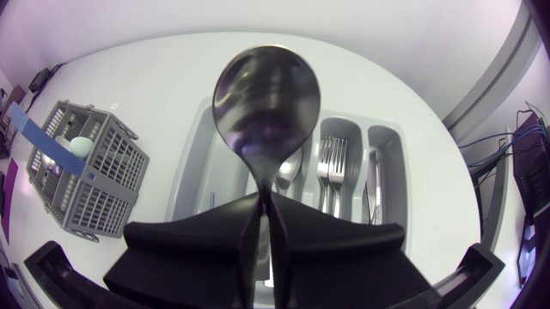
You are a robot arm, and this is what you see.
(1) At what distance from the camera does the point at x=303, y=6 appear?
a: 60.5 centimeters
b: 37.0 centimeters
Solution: b
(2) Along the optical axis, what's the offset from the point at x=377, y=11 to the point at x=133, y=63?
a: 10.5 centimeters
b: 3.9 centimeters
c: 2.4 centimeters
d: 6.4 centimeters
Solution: d
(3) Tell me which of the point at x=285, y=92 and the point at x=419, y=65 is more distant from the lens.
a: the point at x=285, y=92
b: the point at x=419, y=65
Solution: b
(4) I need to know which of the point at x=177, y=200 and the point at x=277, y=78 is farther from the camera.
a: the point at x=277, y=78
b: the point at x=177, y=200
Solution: b
